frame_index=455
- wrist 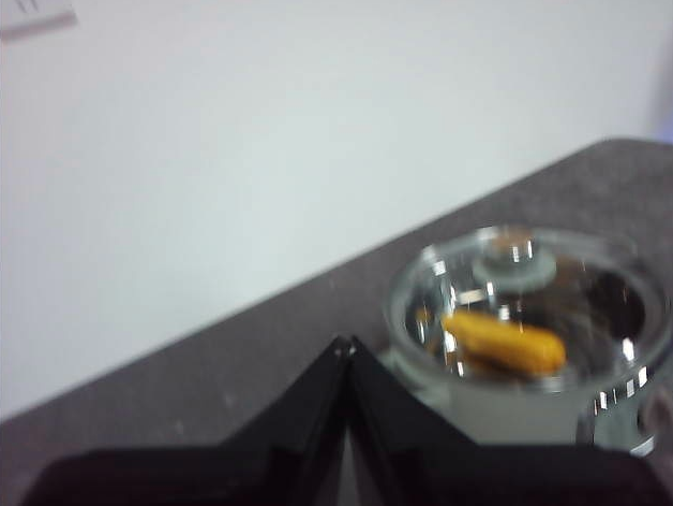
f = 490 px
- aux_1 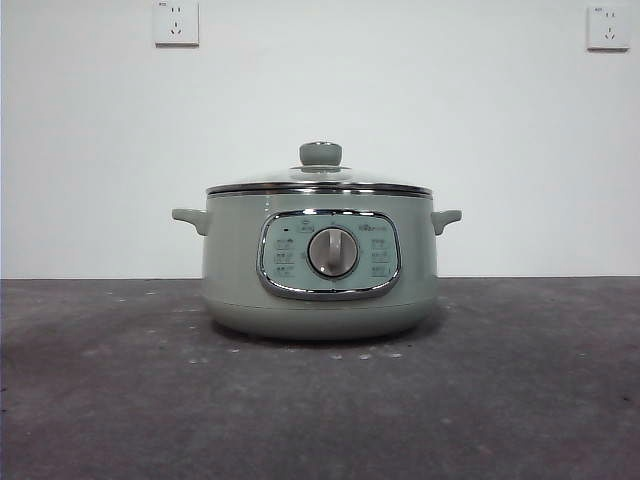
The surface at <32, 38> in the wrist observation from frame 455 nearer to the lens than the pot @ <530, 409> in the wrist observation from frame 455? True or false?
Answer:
False.
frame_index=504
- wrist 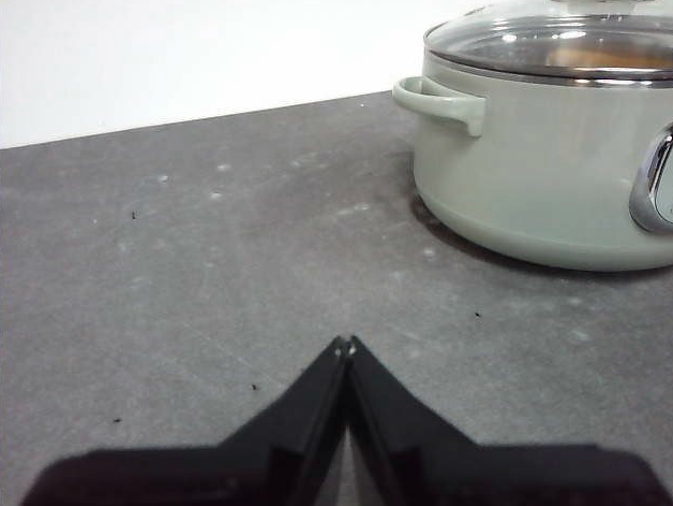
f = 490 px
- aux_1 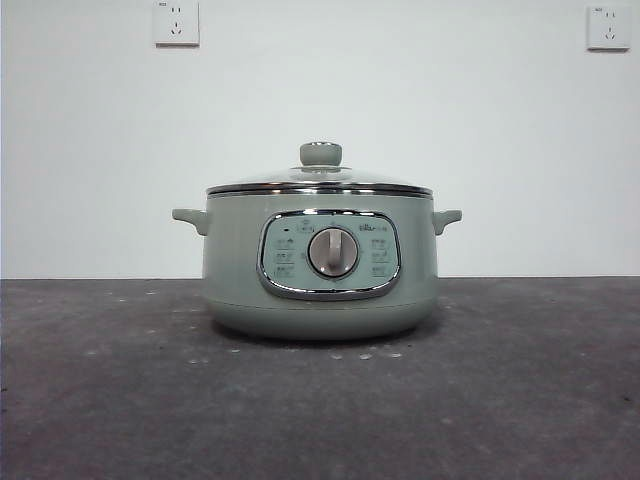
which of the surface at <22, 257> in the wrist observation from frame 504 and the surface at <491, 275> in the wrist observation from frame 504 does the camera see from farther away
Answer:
The surface at <22, 257> in the wrist observation from frame 504.
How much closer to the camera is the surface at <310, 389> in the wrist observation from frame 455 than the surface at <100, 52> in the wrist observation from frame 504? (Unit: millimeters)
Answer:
536 mm.
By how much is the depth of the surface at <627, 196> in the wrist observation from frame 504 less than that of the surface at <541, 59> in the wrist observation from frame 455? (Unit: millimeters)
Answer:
649 mm.
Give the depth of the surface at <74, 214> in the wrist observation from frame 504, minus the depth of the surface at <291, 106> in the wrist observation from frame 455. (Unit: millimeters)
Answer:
-266 mm.
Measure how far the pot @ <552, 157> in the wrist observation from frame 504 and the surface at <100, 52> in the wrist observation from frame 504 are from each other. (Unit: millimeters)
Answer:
589 mm.
